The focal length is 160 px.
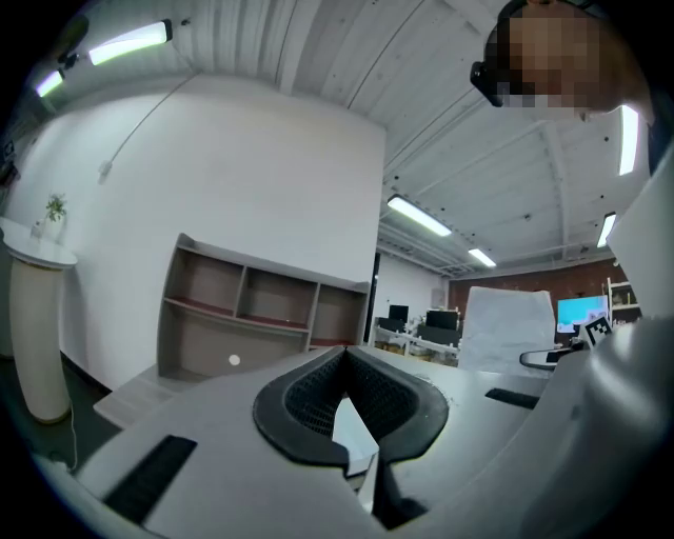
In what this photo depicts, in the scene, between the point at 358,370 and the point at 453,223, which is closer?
the point at 358,370

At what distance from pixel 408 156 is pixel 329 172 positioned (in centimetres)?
125.8

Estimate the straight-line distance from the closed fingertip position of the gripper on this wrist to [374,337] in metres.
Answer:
4.146

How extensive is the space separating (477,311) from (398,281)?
444.1cm

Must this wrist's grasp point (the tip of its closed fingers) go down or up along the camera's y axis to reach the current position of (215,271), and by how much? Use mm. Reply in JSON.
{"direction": "up", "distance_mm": 41}

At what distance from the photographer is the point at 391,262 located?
14.797 ft

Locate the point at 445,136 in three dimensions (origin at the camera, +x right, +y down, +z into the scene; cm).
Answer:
(106.3, -135.0, 116.8)

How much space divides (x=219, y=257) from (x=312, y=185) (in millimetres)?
640

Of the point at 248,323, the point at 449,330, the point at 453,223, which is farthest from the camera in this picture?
the point at 453,223

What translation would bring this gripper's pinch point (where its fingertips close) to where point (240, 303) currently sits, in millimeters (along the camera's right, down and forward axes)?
(-422, 92, 474)

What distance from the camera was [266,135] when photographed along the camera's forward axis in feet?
2.605

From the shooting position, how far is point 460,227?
264.3cm

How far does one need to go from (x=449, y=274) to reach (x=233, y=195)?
5639 millimetres

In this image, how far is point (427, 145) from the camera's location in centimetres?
135.0

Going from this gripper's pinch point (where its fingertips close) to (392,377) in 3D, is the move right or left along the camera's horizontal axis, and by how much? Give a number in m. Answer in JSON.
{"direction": "right", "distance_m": 0.017}

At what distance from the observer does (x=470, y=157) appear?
128.3 cm

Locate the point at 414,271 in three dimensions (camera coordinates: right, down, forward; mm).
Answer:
(2307, 86, 4797)

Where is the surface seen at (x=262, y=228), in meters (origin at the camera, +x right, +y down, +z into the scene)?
(-0.394, -0.197, 0.737)

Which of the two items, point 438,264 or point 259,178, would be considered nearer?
point 259,178

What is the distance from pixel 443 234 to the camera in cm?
221.7

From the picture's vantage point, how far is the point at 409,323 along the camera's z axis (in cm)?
308.6

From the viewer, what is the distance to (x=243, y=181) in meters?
0.718

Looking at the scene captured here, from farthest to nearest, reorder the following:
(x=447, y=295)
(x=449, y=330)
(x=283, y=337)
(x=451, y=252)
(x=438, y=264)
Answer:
(x=447, y=295)
(x=438, y=264)
(x=451, y=252)
(x=449, y=330)
(x=283, y=337)

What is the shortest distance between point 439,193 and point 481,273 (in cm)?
372.1

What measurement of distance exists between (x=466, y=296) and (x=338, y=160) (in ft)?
17.581

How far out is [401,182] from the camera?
1.988 m

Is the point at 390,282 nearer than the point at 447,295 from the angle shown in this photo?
Yes
